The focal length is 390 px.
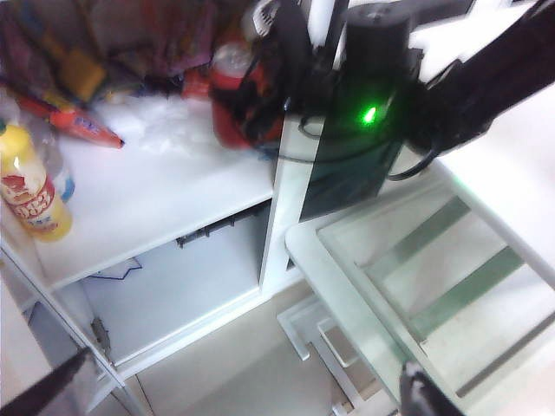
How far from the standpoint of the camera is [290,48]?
1.315 ft

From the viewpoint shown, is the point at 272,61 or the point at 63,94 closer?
the point at 272,61

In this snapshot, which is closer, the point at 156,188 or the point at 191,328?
the point at 156,188

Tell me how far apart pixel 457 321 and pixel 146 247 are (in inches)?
22.01

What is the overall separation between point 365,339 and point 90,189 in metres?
0.54

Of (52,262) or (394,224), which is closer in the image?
(52,262)

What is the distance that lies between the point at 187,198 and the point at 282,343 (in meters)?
0.56

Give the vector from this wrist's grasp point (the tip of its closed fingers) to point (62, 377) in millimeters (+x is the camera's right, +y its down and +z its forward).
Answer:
(-38, -2, -12)

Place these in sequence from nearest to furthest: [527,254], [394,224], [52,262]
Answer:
[527,254]
[52,262]
[394,224]

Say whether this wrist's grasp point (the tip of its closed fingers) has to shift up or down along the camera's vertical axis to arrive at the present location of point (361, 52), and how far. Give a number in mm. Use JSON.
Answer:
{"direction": "up", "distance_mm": 172}

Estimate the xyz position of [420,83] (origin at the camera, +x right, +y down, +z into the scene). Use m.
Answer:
(0.123, -0.114, 0.358)

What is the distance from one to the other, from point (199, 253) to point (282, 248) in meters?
0.31

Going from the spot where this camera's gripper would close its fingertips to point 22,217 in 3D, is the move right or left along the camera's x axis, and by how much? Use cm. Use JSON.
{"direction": "left", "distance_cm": 35.3}

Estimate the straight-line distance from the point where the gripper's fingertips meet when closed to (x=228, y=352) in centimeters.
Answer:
100.8

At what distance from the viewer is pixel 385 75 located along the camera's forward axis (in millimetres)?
346

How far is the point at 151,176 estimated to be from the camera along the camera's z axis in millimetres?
703

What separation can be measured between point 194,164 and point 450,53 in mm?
455

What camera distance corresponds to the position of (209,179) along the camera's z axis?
2.335 ft

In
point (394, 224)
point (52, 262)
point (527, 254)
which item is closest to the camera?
point (527, 254)

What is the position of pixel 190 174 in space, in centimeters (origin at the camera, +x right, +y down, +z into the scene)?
(-17.1, -6.3, 71.4)

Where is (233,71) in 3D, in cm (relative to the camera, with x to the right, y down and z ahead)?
(-5.7, -15.4, 44.2)

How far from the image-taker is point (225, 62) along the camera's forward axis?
0.45 metres

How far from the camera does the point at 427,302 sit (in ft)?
2.34

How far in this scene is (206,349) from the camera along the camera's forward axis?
3.391 feet

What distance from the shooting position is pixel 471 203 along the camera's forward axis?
1.261 feet

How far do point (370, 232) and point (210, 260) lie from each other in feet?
1.57

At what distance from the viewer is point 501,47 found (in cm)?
29.3
